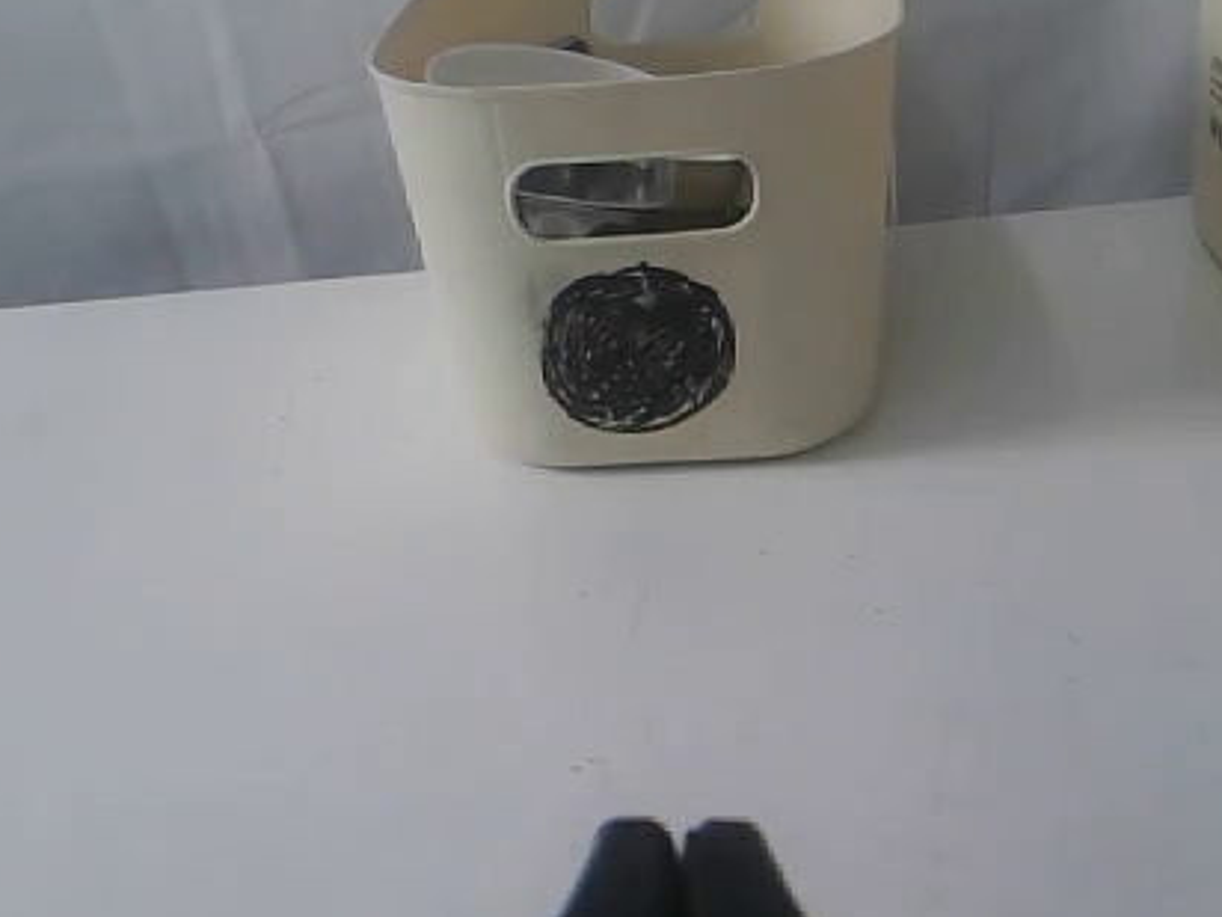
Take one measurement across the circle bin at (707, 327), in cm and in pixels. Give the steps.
Physical span ≈ 15.8 cm
Edge pixels: (411, 208), (890, 176)
Span in pixels = sqrt((890 - 411)^2 + (208 - 176)^2) = 480 px
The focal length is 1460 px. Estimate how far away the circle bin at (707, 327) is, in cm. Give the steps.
Distance from the camera = focal length * physical span / span in pixels = 1460 * 15.8 / 480 = 48.1 cm
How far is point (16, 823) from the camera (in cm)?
39.6
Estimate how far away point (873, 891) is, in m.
0.346
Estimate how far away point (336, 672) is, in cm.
44.2
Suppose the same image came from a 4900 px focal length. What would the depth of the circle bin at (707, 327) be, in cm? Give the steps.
Distance from the camera = focal length * physical span / span in pixels = 4900 * 15.8 / 480 = 161.3 cm
